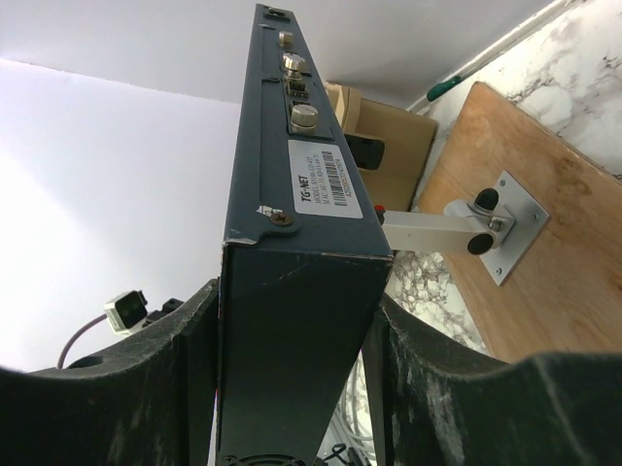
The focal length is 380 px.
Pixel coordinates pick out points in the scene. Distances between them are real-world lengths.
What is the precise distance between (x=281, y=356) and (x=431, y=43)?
0.603 metres

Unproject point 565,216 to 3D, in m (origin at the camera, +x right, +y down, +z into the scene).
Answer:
(0.240, -0.018, 0.361)

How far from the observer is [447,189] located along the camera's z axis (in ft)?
1.920

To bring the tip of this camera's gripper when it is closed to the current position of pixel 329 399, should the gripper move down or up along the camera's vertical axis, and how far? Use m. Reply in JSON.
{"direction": "down", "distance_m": 0.038}

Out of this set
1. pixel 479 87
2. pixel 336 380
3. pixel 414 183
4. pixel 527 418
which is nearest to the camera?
pixel 527 418

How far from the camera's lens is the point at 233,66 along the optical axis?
2.505 feet

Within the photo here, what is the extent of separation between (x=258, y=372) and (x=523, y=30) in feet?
1.854

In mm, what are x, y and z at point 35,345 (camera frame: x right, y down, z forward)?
(-659, 259, 890)

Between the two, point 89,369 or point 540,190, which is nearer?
point 89,369

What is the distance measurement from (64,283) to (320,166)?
0.979m

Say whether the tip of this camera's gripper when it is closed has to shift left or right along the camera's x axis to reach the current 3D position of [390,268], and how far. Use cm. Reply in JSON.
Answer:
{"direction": "right", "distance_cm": 2.6}

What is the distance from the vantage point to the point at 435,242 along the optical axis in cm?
38.8

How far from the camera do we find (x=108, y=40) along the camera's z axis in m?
0.722

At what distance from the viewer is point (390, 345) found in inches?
3.83

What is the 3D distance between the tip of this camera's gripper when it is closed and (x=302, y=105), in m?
0.076

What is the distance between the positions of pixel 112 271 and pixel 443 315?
2.520 feet

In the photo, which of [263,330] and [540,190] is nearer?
[263,330]

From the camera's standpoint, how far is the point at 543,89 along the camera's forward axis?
43.1 centimetres

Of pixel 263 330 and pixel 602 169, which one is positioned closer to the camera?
pixel 263 330

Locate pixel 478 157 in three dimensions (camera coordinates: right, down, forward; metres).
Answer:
(0.225, -0.107, 0.517)

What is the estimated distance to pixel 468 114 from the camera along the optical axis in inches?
21.95

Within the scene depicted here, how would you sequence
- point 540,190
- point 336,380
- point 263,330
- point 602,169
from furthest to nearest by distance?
point 540,190, point 602,169, point 336,380, point 263,330

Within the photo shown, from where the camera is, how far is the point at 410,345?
82mm

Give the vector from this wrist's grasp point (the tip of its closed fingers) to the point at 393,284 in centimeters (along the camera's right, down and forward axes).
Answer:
(16.4, 7.9, 61.5)

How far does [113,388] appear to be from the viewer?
6.1 cm

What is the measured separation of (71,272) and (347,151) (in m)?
0.964

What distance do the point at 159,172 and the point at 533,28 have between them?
808mm
